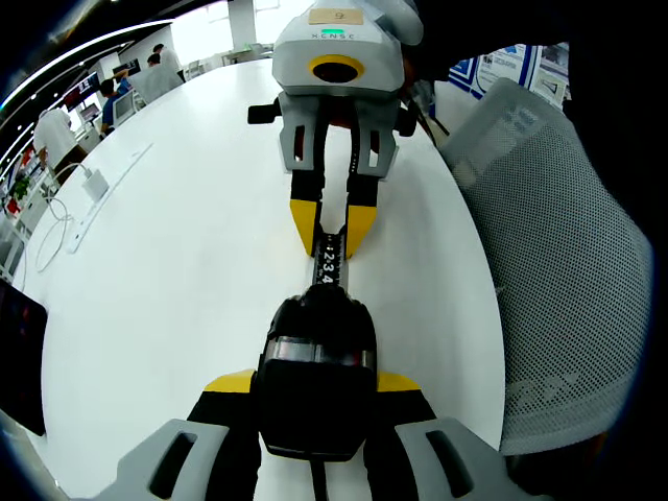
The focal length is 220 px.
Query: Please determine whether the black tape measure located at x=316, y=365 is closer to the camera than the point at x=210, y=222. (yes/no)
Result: yes
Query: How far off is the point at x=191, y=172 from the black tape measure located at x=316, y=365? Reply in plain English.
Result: The distance is about 31 centimeters.
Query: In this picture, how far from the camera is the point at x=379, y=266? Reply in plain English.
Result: It's 19 centimeters away.
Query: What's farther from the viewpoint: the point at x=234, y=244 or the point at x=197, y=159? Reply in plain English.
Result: The point at x=197, y=159 is farther.
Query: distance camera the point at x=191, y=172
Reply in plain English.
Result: Roughly 26 centimeters.
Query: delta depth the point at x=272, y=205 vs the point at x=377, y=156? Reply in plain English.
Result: Roughly 7 centimeters farther from the camera.
